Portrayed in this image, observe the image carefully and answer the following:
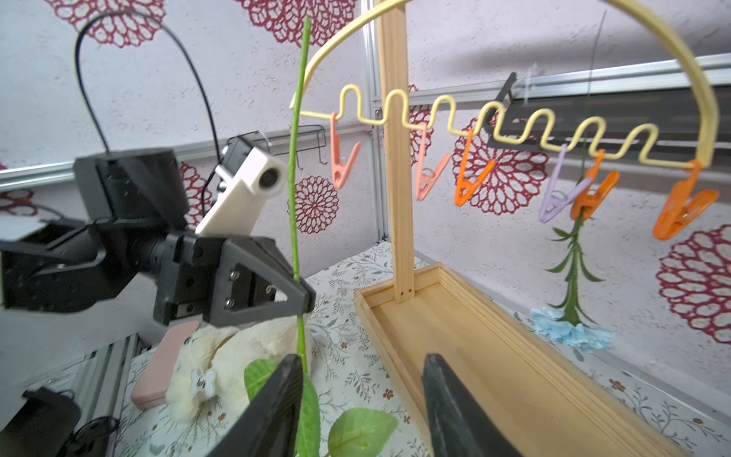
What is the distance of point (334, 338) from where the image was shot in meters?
0.54

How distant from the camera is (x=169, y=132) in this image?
21.49 inches

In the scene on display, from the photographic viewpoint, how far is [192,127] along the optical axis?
0.57m

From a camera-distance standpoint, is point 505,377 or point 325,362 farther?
point 325,362

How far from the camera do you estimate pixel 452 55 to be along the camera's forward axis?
0.56 m

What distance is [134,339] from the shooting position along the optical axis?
0.59 meters

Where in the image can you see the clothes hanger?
(710,126)

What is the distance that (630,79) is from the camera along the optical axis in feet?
1.10

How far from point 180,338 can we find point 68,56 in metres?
0.52

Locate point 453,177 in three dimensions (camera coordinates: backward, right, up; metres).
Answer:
(-0.650, 0.231, 0.111)

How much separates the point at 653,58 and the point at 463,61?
292mm

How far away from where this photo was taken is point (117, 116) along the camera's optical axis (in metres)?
0.49

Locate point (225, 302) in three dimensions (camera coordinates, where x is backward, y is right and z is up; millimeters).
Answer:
(-198, -106, -57)

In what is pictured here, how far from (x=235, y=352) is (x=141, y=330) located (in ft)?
1.32

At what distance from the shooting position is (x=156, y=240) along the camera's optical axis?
0.23 meters

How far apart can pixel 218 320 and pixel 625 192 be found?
57.7 centimetres

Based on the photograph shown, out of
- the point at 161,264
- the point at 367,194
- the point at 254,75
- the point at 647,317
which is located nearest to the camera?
the point at 161,264

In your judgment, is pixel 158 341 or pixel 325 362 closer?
pixel 325 362
